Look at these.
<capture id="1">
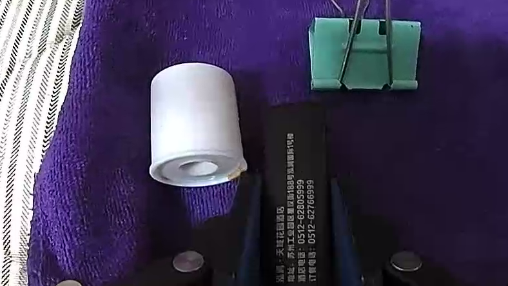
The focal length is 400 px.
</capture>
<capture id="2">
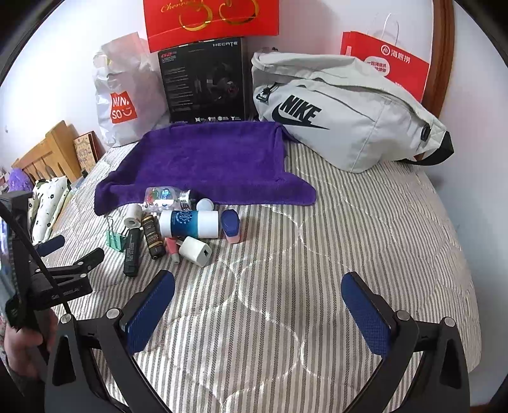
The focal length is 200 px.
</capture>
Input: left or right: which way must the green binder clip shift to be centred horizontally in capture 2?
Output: right
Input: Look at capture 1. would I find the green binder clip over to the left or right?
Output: right
